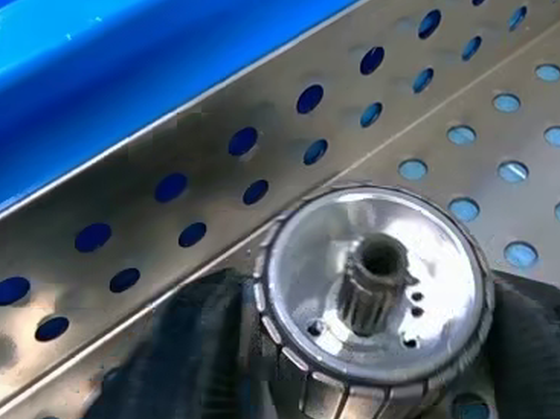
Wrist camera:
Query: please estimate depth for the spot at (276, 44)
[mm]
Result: 97 millimetres
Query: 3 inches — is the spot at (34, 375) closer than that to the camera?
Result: no
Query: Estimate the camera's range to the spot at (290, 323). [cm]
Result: 8.7 centimetres
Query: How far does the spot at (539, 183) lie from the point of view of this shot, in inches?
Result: 4.9 inches
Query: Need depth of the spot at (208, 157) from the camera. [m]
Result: 0.101 metres
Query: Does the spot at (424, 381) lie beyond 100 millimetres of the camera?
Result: no
